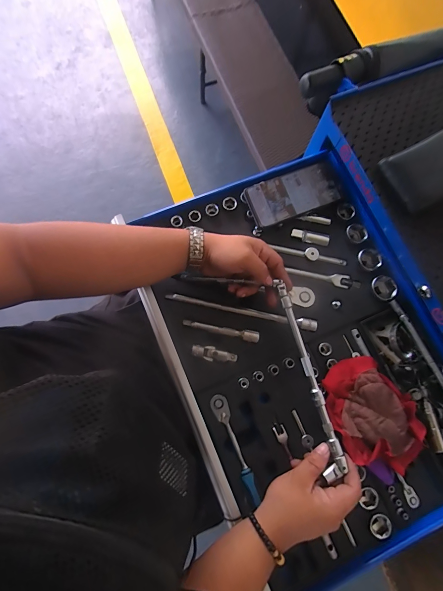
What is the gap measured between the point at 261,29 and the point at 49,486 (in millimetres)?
1561

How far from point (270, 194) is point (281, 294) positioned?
0.181 metres

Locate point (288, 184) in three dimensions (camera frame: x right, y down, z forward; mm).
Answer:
(113, -187, 493)

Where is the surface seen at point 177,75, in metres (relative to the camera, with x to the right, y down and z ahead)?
(-0.230, -1.141, 1.525)

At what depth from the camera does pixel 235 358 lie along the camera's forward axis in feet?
1.496

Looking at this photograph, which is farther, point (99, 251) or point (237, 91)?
point (237, 91)

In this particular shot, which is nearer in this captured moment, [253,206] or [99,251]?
[99,251]

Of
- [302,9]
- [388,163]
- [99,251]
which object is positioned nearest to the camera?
[99,251]

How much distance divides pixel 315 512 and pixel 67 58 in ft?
7.377

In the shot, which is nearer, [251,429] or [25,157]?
[251,429]

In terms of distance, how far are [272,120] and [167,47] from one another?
0.913 m

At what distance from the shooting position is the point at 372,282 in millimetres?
485

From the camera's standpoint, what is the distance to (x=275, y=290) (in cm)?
43.7

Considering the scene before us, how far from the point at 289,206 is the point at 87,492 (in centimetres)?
45.8

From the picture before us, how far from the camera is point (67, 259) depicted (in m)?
0.349

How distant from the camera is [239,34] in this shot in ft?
3.865

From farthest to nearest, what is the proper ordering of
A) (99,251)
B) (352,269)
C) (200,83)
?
(200,83), (352,269), (99,251)

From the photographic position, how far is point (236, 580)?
12.65 inches

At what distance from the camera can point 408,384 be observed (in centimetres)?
45.9

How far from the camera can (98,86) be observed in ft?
5.235

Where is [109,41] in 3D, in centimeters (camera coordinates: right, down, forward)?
(-63.0, -143.3, 165.6)

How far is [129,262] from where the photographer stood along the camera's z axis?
380 mm

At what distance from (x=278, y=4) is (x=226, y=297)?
1513 millimetres
